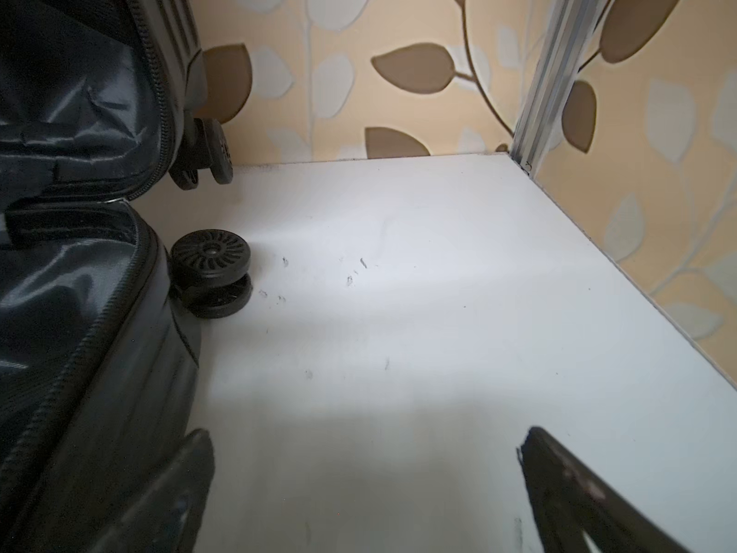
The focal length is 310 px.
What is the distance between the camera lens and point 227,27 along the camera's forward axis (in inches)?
13.84

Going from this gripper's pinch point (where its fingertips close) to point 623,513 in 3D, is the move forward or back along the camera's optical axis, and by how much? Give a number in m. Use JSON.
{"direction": "back", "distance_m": 0.029}

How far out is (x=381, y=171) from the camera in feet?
1.402

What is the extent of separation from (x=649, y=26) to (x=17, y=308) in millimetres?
562

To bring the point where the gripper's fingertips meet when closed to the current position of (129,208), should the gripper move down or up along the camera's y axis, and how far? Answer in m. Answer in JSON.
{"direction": "up", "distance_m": 0.085}

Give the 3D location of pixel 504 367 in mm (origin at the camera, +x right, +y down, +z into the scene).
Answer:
(93, 58, 219)

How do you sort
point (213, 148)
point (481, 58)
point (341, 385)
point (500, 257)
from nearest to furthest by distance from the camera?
point (341, 385) < point (213, 148) < point (500, 257) < point (481, 58)

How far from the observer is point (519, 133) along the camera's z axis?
460 mm

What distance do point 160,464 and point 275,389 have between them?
12.8 cm

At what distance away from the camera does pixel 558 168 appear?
0.415 m

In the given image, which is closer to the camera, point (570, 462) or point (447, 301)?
point (570, 462)

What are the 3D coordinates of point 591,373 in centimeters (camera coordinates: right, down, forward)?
(15.3, 6.2, 21.9)

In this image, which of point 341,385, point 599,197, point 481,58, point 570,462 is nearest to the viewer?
point 570,462

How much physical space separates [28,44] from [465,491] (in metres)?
0.354

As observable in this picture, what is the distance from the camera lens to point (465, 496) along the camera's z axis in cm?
16.4

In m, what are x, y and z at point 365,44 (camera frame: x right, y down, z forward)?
(-0.005, -0.274, 0.389)

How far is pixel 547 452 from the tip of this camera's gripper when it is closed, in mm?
48

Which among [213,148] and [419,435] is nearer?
[419,435]

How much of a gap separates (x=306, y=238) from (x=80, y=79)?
19.0cm

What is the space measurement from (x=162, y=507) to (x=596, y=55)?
512mm

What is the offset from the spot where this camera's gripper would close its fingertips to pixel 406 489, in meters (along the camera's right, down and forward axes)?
(0.018, 0.054, 0.070)

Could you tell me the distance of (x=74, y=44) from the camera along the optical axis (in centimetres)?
18.4

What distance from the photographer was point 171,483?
0.245ft

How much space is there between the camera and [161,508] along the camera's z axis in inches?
2.83

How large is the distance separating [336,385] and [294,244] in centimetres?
14.8

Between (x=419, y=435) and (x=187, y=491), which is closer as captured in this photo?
(x=187, y=491)

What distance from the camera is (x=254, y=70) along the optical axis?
382mm
